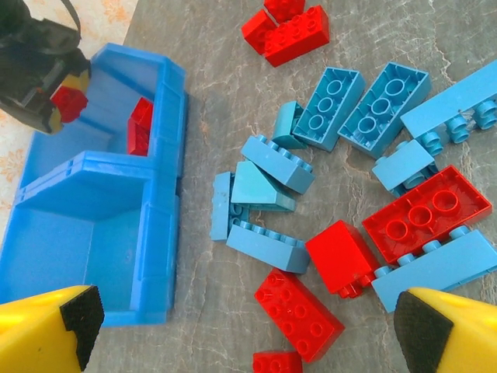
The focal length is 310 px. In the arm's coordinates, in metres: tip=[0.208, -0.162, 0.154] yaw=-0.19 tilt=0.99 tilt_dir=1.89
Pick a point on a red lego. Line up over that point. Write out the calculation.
Red lego: at (446, 202)
Spot straight below the gripper: (382, 301)
Offset right in the picture ≈ 0.049 m
Offset up in the picture ≈ 0.055 m
Picture right, in the arm's axes = (cos(yaw), sin(yaw)) = (cos(-0.19), sin(-0.19)) = (0.982, -0.189)
Picture up, in the arm's axes = (-sin(yaw), cos(yaw)) = (0.189, 0.982)
Move = offset right · picture right + offset up · picture up = 0.049 · (0.982, -0.189) + 0.055 · (0.189, 0.982) = (0.059, 0.045) m
Target = tip + move = (0.208, -0.162) + (0.059, 0.045) = (0.267, -0.117) m
Distance to move = √(0.059² + 0.045²) = 0.074 m
Already lined up (within 0.02 m)? 0.074 ≥ 0.02, so no
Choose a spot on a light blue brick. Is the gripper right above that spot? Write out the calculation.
Light blue brick: at (283, 252)
Spot straight below the gripper: (382, 301)
Offset right in the picture ≈ -0.057 m
Offset up in the picture ≈ 0.035 m
Picture right, in the arm's axes = (cos(yaw), sin(yaw)) = (cos(-0.19), sin(-0.19)) = (0.982, -0.189)
Picture up, in the arm's axes = (-sin(yaw), cos(yaw)) = (0.189, 0.982)
Move = offset right · picture right + offset up · picture up = -0.057 · (0.982, -0.189) + 0.035 · (0.189, 0.982) = (-0.049, 0.045) m
Target = tip + move = (0.208, -0.162) + (-0.049, 0.045) = (0.159, -0.117) m
Distance to move = √((-0.049)² + 0.045²) = 0.067 m
Lined up (within 0.02 m)? 0.067 ≥ 0.02, so no
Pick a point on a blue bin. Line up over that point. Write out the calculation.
Blue bin: at (94, 221)
Spot straight below the gripper: (382, 301)
Offset right in the picture ≈ -0.409 m
Offset up in the picture ≈ 0.121 m
Picture right, in the arm's axes = (cos(yaw), sin(yaw)) = (cos(-0.19), sin(-0.19)) = (0.982, -0.189)
Picture up, in the arm's axes = (-sin(yaw), cos(yaw)) = (0.189, 0.982)
Move = offset right · picture right + offset up · picture up = -0.409 · (0.982, -0.189) + 0.121 · (0.189, 0.982) = (-0.379, 0.196) m
Target = tip + move = (0.208, -0.162) + (-0.379, 0.196) = (-0.171, 0.034) m
Distance to move = √((-0.379)² + 0.196²) = 0.427 m
Already lined up (within 0.02 m)? 0.427 ≥ 0.02, so no
